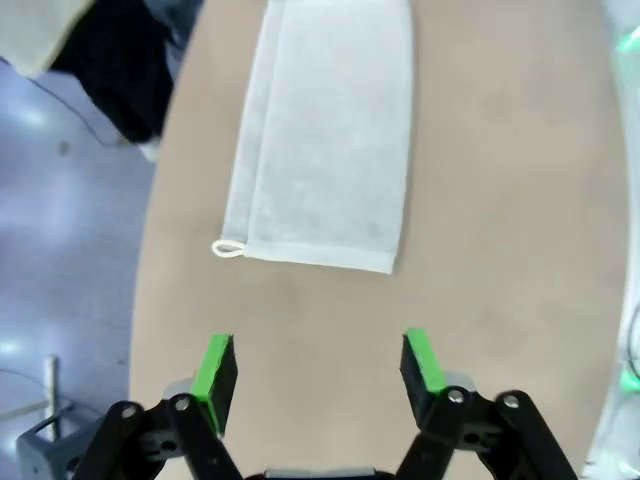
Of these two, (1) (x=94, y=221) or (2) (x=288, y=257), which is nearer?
(2) (x=288, y=257)

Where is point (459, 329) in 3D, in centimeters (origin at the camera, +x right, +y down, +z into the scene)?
(14.5, 8.6, 34.9)

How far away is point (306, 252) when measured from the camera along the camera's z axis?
376 millimetres

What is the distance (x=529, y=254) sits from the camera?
0.344 metres

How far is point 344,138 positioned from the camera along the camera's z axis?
1.245ft

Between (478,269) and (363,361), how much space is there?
15.3 cm

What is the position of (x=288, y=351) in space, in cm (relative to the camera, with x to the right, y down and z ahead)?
(-3.2, 11.1, 37.2)

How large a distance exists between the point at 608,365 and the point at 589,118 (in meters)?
0.303

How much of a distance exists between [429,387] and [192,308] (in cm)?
33.8

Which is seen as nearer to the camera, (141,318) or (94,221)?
(141,318)

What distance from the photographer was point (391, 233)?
366mm

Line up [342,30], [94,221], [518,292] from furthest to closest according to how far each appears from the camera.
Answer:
1. [94,221]
2. [342,30]
3. [518,292]

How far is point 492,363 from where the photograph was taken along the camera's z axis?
34.1 cm

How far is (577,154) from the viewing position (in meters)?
0.342

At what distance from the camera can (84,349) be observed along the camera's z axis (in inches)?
53.16

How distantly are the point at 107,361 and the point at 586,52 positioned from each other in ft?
5.889

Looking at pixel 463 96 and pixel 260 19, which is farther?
pixel 260 19

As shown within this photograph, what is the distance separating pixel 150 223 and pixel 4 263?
186.7 centimetres

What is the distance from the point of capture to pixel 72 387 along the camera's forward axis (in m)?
1.347

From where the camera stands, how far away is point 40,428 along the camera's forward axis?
1112mm

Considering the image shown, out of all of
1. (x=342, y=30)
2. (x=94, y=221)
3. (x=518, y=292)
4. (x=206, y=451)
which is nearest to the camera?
(x=206, y=451)

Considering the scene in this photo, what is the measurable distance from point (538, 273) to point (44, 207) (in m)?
1.953

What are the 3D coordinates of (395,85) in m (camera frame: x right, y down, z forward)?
(0.087, -0.181, 0.375)
